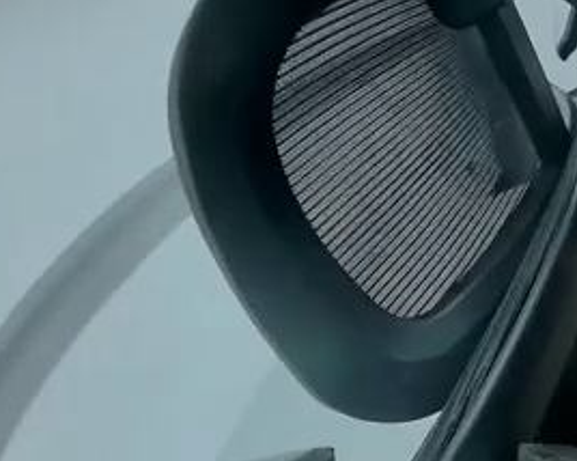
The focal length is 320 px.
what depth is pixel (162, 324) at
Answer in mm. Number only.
1076
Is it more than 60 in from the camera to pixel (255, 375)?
No
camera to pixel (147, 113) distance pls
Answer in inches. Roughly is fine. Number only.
46
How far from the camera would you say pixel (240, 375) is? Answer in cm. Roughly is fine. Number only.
111
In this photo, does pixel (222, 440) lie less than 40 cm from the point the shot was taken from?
No
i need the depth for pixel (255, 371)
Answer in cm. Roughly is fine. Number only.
113
